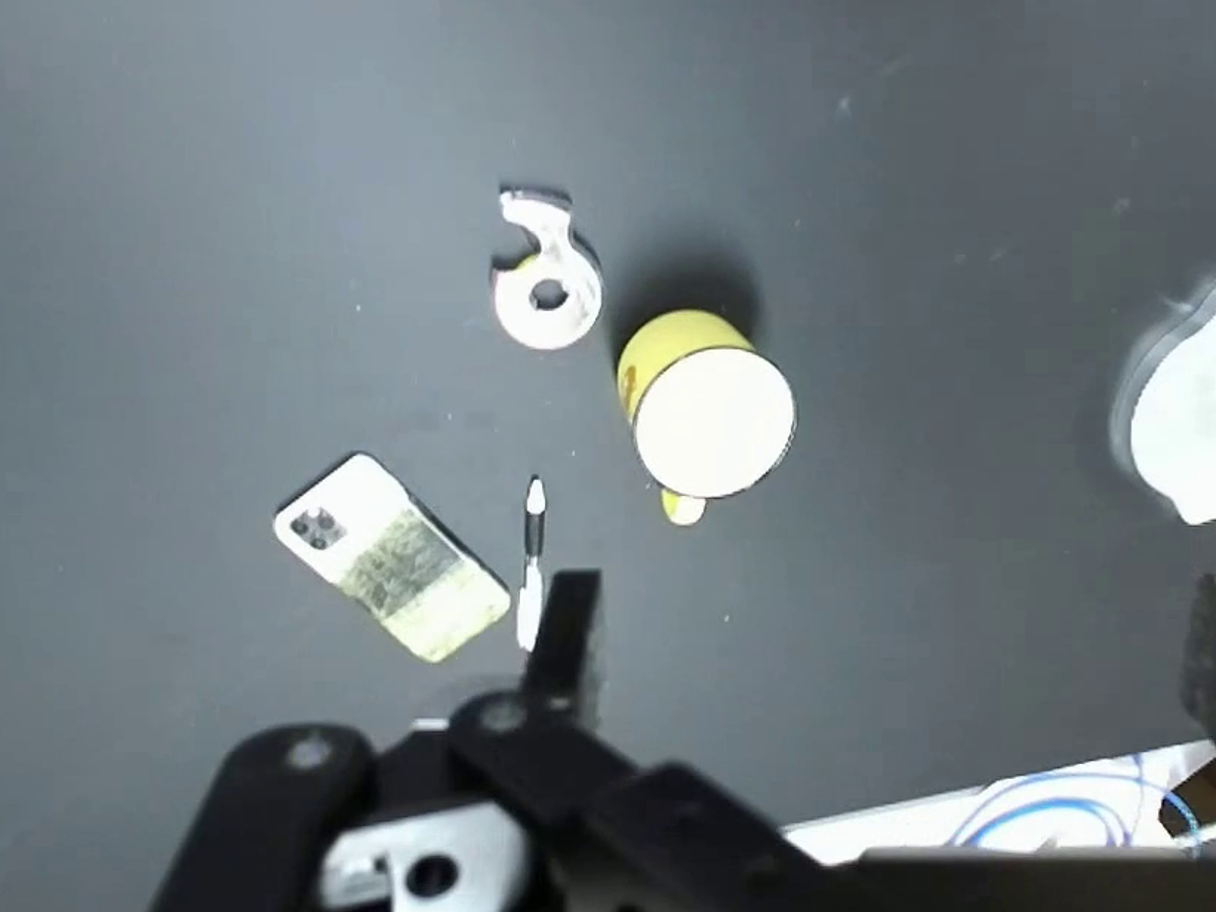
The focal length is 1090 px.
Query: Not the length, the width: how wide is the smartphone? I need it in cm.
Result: Around 7.6 cm
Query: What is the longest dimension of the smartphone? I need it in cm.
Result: Around 14.9 cm
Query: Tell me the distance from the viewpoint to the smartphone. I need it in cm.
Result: Around 69.1 cm
